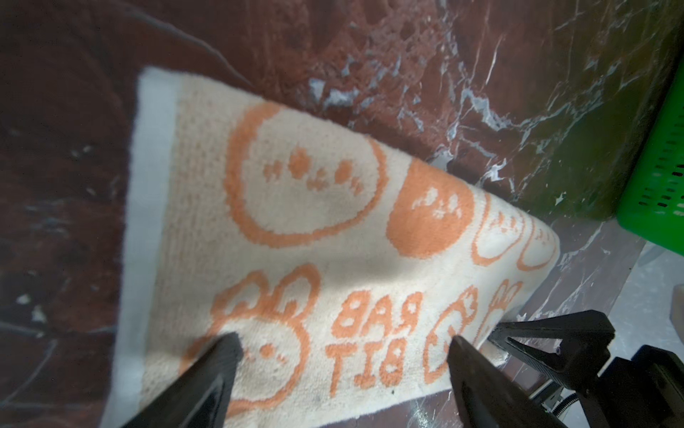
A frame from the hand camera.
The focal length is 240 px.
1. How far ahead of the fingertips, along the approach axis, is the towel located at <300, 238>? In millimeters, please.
13 mm
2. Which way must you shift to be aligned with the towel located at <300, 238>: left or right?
left
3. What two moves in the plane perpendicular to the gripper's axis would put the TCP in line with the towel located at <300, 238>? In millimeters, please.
left: 14 mm; up: 41 mm
